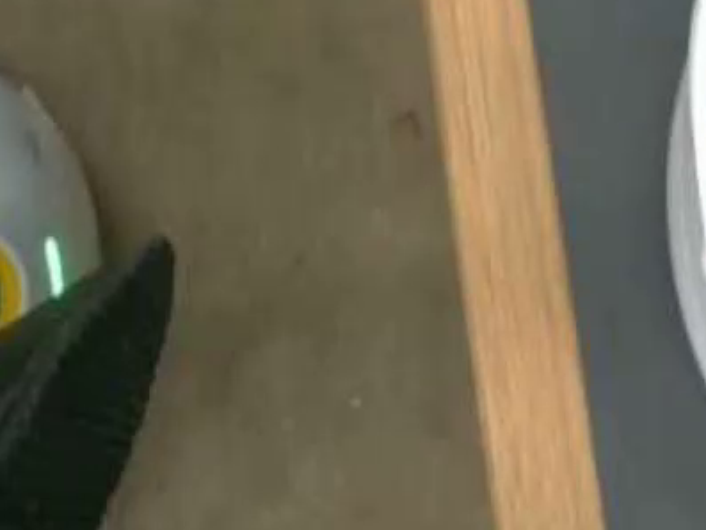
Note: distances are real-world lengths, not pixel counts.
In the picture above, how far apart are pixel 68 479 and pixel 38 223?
834mm

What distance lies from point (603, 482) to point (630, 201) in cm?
7.7

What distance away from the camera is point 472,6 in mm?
318

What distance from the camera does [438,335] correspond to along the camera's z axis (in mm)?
1069

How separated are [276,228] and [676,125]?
0.816 m

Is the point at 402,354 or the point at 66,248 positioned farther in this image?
the point at 402,354

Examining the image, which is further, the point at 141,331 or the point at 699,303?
the point at 699,303

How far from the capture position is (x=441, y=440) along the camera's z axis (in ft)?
3.480

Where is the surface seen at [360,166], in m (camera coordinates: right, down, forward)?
(0.012, -0.093, 1.087)

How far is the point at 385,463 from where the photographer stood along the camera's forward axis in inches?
41.78

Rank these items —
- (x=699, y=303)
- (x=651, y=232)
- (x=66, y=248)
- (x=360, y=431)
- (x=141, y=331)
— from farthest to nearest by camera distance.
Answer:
(x=360, y=431), (x=66, y=248), (x=651, y=232), (x=699, y=303), (x=141, y=331)

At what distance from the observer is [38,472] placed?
0.309 ft

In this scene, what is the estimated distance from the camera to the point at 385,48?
3.599ft

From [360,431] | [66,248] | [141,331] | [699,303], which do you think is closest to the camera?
[141,331]

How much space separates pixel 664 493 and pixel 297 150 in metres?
0.825

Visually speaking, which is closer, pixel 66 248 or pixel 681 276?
pixel 681 276

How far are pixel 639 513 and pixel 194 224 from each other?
84.6 cm

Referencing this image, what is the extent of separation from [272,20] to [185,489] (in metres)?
0.443

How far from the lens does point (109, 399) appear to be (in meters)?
0.110

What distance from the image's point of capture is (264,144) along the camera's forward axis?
109.4cm

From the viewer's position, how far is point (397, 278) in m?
1.076

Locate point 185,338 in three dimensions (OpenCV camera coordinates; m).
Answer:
(-0.197, 0.065, 1.081)

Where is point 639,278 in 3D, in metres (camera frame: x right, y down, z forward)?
(0.106, 0.004, 0.309)
